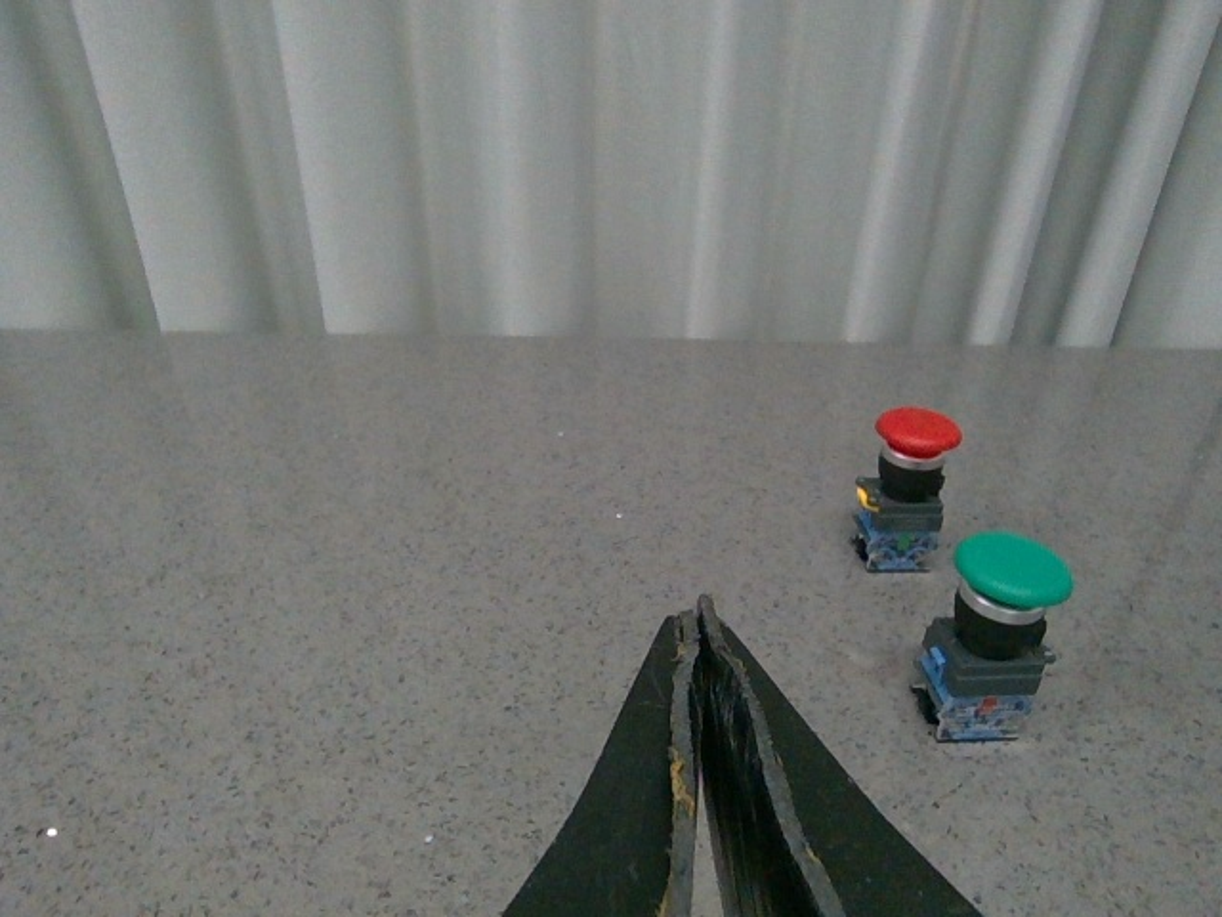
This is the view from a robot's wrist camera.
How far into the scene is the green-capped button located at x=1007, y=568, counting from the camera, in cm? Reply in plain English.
The green-capped button located at x=1007, y=568 has a depth from the camera of 26.7 centimetres.
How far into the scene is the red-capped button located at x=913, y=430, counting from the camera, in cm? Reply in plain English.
The red-capped button located at x=913, y=430 has a depth from the camera of 35.6 centimetres.
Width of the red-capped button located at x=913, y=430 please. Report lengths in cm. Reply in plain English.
The real width of the red-capped button located at x=913, y=430 is roughly 3.7 centimetres.
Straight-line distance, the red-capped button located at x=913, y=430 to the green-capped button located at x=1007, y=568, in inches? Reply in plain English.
Straight-line distance, the red-capped button located at x=913, y=430 to the green-capped button located at x=1007, y=568: 4.1 inches.
